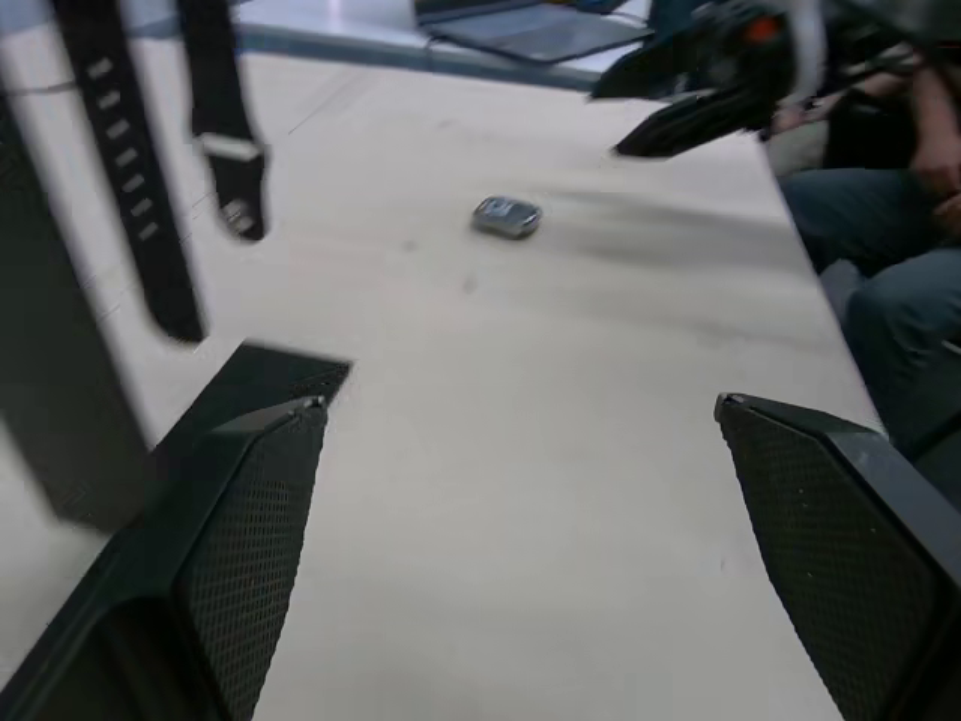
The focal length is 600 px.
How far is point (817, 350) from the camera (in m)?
0.32
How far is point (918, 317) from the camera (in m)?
0.88
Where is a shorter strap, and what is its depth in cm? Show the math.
Pixel: (227, 120)
Edge pixels: (192, 127), (247, 113)
Apparent span = sqrt((247 - 192)**2 + (127 - 113)**2) = 57 px
Real span ~ 1.6 cm
Distance from the camera = focal length * real span / apparent span = 600 * 1.6 / 57 = 16.8 cm
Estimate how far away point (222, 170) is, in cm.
17.1
